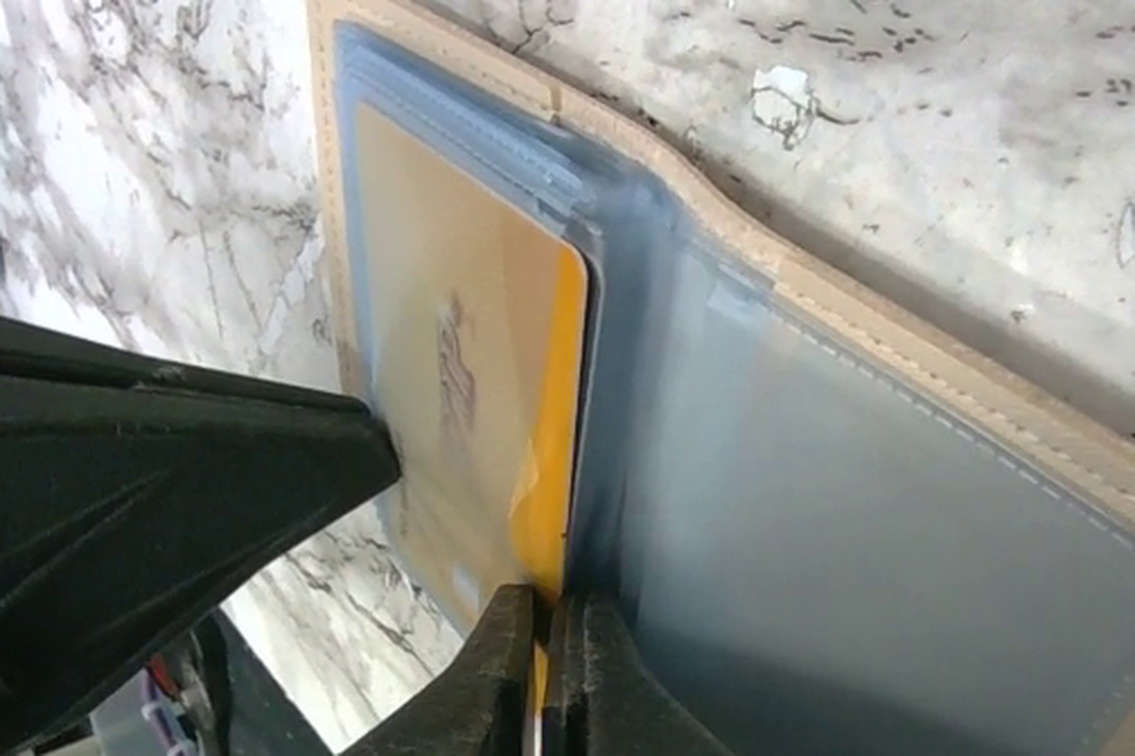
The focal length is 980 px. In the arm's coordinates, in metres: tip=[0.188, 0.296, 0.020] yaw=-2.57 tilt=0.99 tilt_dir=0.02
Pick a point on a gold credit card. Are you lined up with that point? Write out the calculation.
Gold credit card: pixel (477, 280)
Spot straight below the gripper: (604, 585)
Error right in the picture ~ -0.016 m
Error up in the picture ~ 0.047 m
Picture right, in the arm's axes = (cos(yaw), sin(yaw)) = (cos(-2.57), sin(-2.57)) = (-0.841, -0.541)
Picture up, in the arm's axes = (-sin(yaw), cos(yaw)) = (0.541, -0.841)
Move = error right * picture right + error up * picture up = -0.016 * (-0.841, -0.541) + 0.047 * (0.541, -0.841) = (0.039, -0.031) m
New position = tip + move = (0.188, 0.296) + (0.039, -0.031) = (0.227, 0.265) m
Length of the move = sqrt(0.039**2 + (-0.031)**2) = 0.050 m
Lined up (within 0.02 m)? 0.050 >= 0.02, so no
